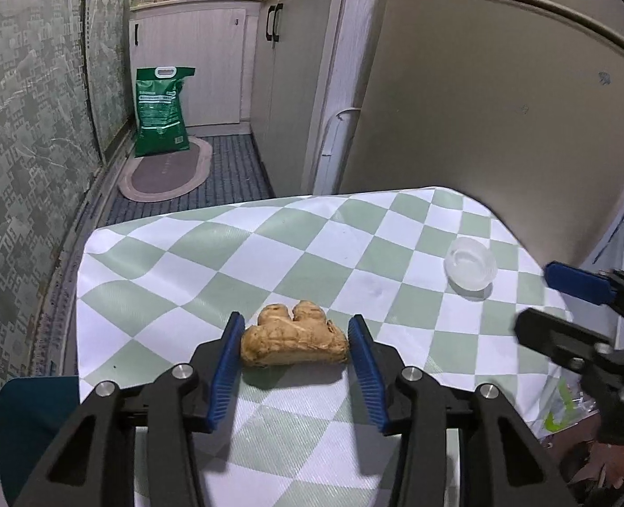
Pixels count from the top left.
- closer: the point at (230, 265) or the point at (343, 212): the point at (230, 265)
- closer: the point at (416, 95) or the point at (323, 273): the point at (323, 273)
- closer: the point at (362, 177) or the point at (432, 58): the point at (432, 58)
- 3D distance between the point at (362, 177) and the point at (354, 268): 35.8 cm
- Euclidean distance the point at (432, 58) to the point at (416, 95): 6.0 cm
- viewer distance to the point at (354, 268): 15.7 cm
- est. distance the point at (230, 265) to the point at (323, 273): 5.1 cm
